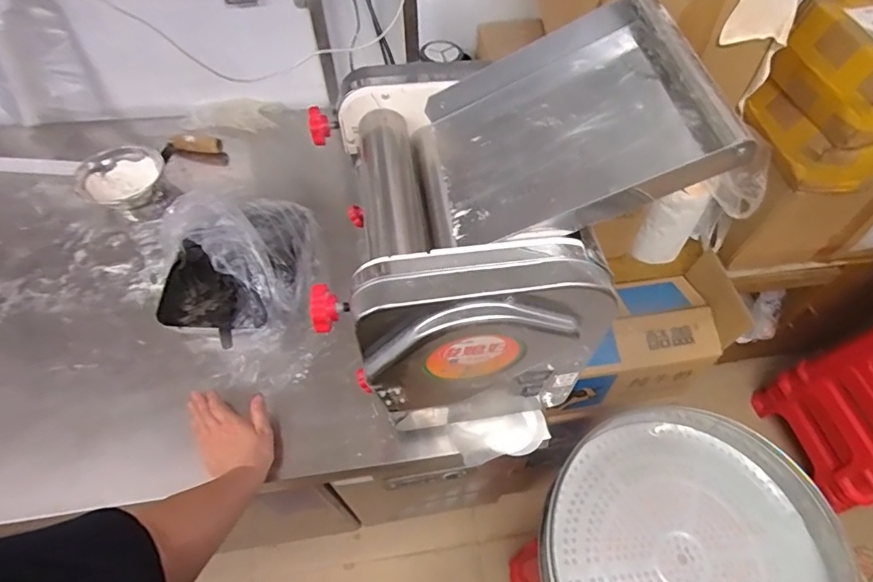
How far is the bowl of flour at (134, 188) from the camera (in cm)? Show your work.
Opposite edges: (77, 190), (179, 190)
Actual size ~ 19.3 cm
Size in pixels = 179 - 77 = 102 px
Focal length ~ 490 px
Depth = focal length * actual size / size in pixels = 490 * 19.3 / 102 = 92.7 cm
